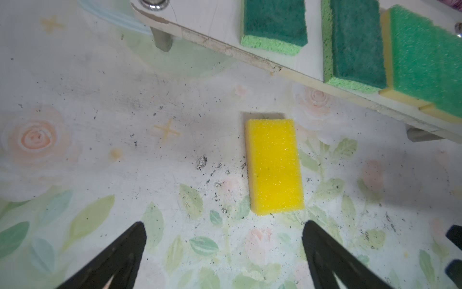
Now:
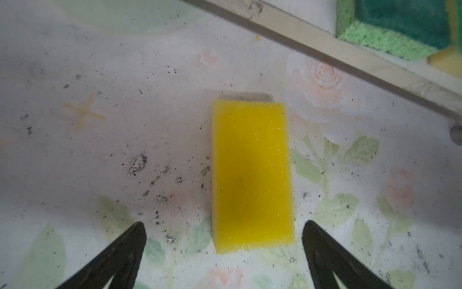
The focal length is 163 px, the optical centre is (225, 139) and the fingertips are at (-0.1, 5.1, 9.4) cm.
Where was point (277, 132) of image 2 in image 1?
[289, 138]
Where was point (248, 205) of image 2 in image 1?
[274, 186]
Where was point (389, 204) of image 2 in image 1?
[365, 184]
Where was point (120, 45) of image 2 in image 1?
[184, 85]
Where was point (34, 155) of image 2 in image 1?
[139, 159]
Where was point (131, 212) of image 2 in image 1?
[200, 194]
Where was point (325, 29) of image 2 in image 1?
[317, 78]
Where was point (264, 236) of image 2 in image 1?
[285, 205]
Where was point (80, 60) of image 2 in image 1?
[161, 96]
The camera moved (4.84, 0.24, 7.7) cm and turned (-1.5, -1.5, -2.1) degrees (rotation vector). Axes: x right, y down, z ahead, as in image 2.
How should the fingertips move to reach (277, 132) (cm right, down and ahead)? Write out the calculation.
In image 1: (289, 138)
Lens distortion: small
Corrected for the turn = (289, 138) rotated by (1.5, 1.5, 2.1) degrees = (294, 136)
Parallax in x = 294 - 277 = 17 px
Pixels from centre = 294 - 225 = 69 px
Depth = (focal length × move right - pixels from centre × move ahead) / parallax = (163 × 4.84 - 69 × 7.7) / 17 = (788.92 - 531.3) / 17 = 257.62 / 17 = 15.2 cm
Right of the camera = (x - centre x) × depth / focal length = (277 - 225) × 15.2 / 163 = 4.8 cm
Down from the camera = (y - centre y) × depth / focal length = (132 - 139) × 15.2 / 163 = -0.7 cm
From the fingertips = (right, down, depth) - fingertips = (4.8, -0.7, 15.2) - (-0.1, 5.1, 9.4) = (4.9, -5.8, 5.8) cm
Between the fingers? no
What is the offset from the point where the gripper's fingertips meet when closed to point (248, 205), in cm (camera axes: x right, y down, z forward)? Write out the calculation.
In image 1: (274, 186)
Lens distortion: small
Corrected for the turn = (274, 186) rotated by (1.5, 1.5, 2.1) degrees = (277, 184)
Parallax in x = 277 - 248 = 29 px
Pixels from centre = 277 - 225 = 52 px
Depth = (focal length × move right - pixels from centre × move ahead) / parallax = (163 × 4.84 - 52 × 7.7) / 29 = (788.92 - 400.4) / 29 = 388.52 / 29 = 13.4 cm
Right of the camera ≈ 1.9 cm
Down from the camera ≈ 5.1 cm
From the fingertips = (right, down, depth) - fingertips = (1.9, 5.1, 13.4) - (-0.1, 5.1, 9.4) = (2.0, 0.0, 4.0) cm
Between the fingers? no
